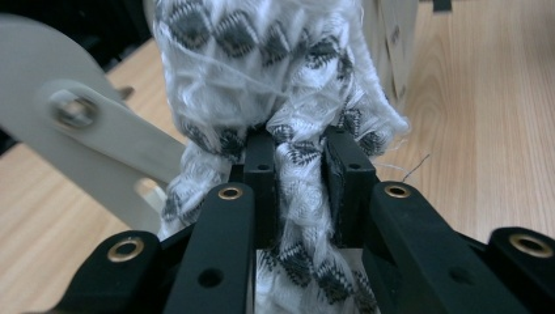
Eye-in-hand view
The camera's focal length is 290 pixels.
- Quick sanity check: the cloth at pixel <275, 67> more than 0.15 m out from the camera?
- No
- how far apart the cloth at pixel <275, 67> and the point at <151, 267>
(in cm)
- I get 6.5 cm.
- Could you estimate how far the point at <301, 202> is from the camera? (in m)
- That's 0.087 m.
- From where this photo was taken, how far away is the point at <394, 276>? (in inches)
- Its depth is about 2.6 in.
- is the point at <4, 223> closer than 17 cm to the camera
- No
